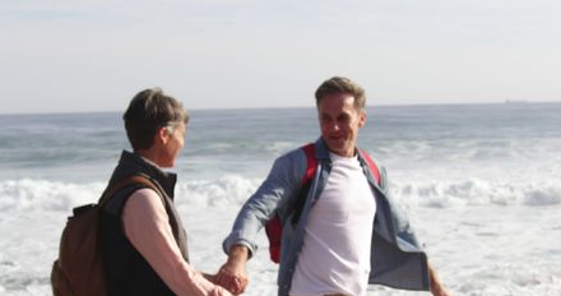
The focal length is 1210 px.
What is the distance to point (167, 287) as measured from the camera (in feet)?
12.6

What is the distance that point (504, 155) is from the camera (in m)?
33.3

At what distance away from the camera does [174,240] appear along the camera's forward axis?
379 cm

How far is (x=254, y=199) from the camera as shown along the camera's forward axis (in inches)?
175

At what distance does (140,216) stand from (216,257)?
484 inches

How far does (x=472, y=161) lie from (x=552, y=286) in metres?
19.1

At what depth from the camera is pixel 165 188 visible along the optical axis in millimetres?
3898

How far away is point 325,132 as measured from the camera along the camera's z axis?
15.3 ft

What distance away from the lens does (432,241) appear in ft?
54.3

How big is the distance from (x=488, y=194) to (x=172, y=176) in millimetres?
19272

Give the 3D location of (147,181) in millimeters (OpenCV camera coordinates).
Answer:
(-419, 106, 3803)

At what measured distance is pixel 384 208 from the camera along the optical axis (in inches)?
191

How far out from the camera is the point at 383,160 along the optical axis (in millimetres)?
33720

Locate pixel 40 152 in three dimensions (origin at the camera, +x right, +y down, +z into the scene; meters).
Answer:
(-7.12, 0.13, 35.78)

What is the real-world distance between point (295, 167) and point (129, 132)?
87 centimetres

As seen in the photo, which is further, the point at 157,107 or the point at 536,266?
the point at 536,266

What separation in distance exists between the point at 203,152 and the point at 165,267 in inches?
1268

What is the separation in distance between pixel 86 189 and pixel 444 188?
7.64m

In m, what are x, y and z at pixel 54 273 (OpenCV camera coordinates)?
(-0.74, 0.41, 3.93)
